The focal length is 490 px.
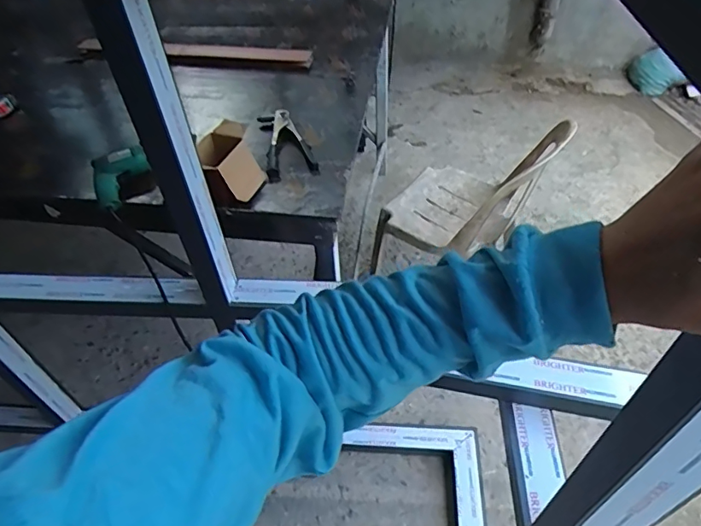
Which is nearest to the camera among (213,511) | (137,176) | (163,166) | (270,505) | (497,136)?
(213,511)

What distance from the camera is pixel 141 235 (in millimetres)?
1178

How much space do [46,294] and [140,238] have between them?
9.27 inches

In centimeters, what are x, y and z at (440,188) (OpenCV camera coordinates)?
(30.9, -25.8, 168.3)

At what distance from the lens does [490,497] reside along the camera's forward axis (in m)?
1.362

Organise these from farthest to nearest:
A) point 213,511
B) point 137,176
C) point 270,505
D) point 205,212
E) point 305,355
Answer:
point 270,505, point 137,176, point 205,212, point 305,355, point 213,511

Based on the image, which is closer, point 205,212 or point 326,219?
point 205,212

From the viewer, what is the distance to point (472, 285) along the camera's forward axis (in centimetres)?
28.1

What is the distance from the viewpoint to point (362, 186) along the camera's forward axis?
224.6 centimetres

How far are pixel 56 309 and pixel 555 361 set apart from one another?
100.6cm

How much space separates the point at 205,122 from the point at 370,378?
1218 millimetres

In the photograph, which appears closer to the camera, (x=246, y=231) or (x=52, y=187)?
(x=246, y=231)

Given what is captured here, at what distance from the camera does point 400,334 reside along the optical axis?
293mm

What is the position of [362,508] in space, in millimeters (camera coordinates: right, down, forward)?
(34, 687, 1365)

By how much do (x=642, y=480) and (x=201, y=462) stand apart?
0.376 m

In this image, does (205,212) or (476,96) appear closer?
(205,212)

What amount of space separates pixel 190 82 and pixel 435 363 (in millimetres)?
1459

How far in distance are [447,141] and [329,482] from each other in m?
1.694

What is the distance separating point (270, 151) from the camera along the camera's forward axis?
119.1cm

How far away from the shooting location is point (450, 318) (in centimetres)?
28.8

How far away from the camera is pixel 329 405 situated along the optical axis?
0.317 metres

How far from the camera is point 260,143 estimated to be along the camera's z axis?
1211 mm

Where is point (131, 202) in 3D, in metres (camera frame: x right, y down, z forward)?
(-0.504, -0.138, 1.121)
